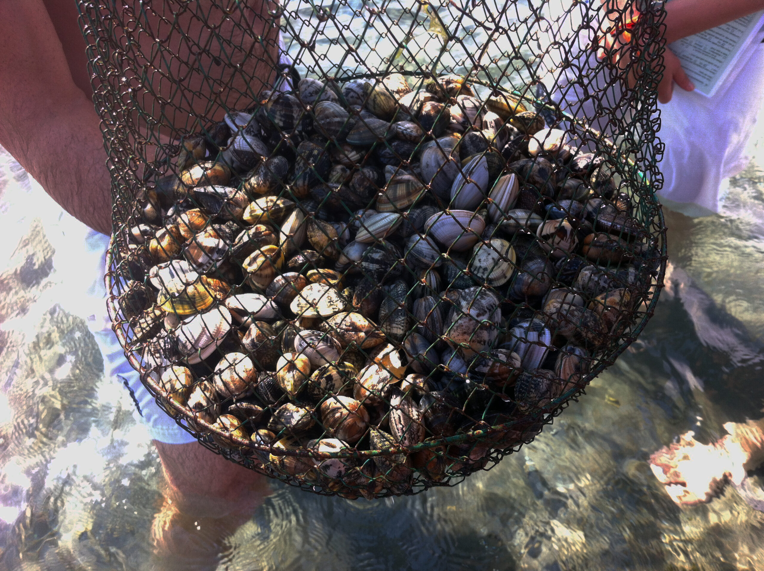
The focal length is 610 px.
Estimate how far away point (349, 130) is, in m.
0.362
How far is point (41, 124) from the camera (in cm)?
47.0
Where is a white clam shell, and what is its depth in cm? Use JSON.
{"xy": [203, 334], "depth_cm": 33.8}
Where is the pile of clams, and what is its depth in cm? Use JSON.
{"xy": [378, 280], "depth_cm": 34.0}
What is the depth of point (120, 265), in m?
0.374
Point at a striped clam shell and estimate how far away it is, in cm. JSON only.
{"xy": [191, 294], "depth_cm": 34.5}
